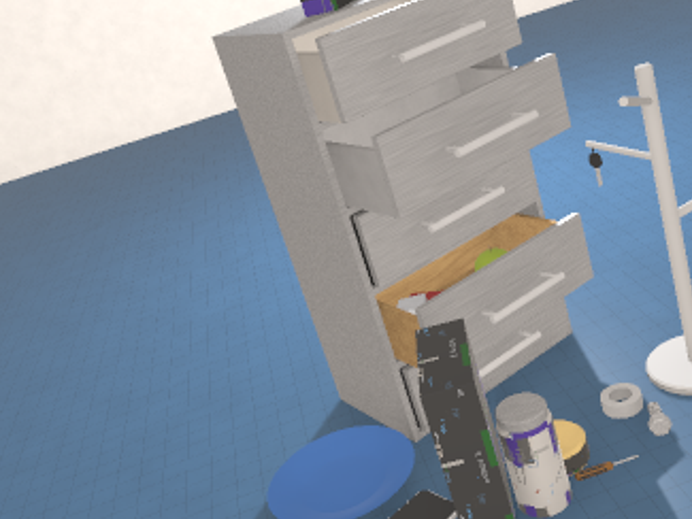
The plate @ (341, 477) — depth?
1279 mm.
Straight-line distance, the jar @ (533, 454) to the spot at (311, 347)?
697 mm.
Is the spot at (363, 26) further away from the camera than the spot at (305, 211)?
No.
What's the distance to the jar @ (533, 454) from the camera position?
1039 mm.
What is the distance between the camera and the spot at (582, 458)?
1130 mm.
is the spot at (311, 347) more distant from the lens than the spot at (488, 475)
Yes.
